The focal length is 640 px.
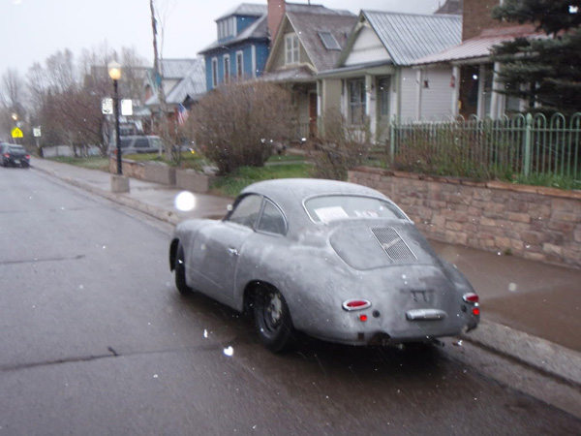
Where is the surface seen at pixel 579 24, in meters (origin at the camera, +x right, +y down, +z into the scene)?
(4.71, -3.15, 10.40)

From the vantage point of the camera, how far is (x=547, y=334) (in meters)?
5.96

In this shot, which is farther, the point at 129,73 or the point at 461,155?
the point at 129,73

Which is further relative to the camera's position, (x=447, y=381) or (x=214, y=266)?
(x=214, y=266)

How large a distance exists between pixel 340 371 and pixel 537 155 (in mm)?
5400

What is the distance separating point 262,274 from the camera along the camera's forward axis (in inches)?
226

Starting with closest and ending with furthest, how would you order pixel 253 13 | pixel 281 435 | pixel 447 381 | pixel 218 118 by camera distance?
pixel 281 435
pixel 447 381
pixel 218 118
pixel 253 13

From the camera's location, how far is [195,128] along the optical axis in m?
18.8

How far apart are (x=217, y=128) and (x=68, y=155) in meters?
42.8

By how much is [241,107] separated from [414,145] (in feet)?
26.6

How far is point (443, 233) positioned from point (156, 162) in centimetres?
1797

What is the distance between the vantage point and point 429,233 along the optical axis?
418 inches

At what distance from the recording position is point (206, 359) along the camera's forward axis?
5570mm

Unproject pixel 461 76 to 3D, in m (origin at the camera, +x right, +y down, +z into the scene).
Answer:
(6.07, -5.04, 22.64)

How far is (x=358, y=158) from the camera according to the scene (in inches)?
537

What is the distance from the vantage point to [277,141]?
773 inches

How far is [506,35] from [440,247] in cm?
1193

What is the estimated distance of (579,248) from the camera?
818 centimetres

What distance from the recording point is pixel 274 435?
4.17 m

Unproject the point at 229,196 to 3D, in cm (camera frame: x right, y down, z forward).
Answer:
(-167, -60, 1755)

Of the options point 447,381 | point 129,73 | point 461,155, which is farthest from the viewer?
point 129,73

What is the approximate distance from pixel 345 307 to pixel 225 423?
4.25ft

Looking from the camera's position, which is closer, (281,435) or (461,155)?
(281,435)
